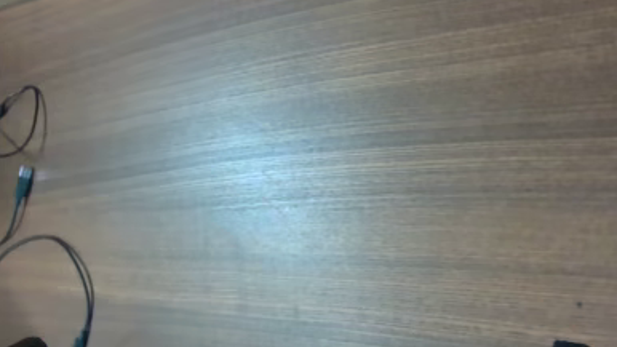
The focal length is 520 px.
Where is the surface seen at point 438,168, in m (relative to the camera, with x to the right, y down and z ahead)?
(0.106, -0.004, 0.424)

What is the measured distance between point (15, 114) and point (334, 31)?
0.465 metres

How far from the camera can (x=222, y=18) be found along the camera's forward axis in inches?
21.03

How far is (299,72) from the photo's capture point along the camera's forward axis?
1.605ft

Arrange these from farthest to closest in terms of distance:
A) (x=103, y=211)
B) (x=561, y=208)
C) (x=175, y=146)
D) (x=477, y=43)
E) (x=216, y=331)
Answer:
(x=103, y=211), (x=175, y=146), (x=216, y=331), (x=477, y=43), (x=561, y=208)

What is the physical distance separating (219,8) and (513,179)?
1.101 feet

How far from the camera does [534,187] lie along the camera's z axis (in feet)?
1.280

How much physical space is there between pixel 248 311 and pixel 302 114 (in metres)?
0.195

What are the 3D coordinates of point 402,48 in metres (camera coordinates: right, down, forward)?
(0.080, -0.107, 0.445)

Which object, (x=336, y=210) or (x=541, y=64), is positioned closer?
(x=541, y=64)

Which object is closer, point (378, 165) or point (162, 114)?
point (378, 165)

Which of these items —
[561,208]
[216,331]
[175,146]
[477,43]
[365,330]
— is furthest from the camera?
[175,146]

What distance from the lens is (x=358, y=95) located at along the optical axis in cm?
46.0

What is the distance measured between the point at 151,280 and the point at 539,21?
1.466ft

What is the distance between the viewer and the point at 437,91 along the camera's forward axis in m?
0.429

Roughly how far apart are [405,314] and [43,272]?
18.01 inches

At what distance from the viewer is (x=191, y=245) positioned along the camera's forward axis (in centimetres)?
53.5

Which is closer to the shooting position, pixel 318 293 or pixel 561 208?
pixel 561 208

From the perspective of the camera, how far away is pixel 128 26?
0.596m

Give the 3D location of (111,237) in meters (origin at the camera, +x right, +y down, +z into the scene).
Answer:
(-0.225, 0.073, 0.589)

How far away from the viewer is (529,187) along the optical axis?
15.41 inches

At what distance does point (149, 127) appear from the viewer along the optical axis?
572 millimetres

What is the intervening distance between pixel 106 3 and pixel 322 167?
13.83 inches
